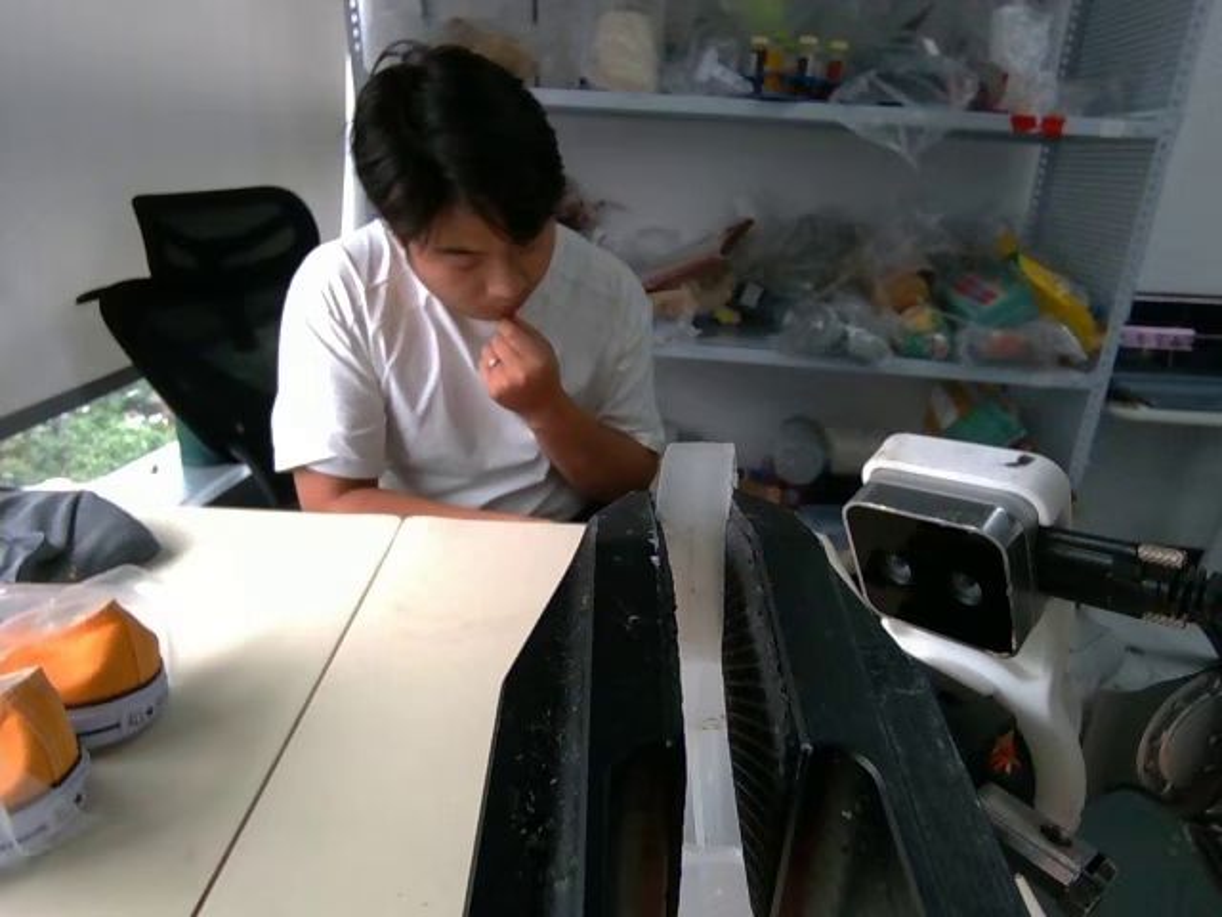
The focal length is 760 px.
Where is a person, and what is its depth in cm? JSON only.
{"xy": [470, 342], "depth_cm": 87.9}
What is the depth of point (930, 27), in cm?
137.9
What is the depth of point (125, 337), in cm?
110.4
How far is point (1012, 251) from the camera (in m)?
1.548
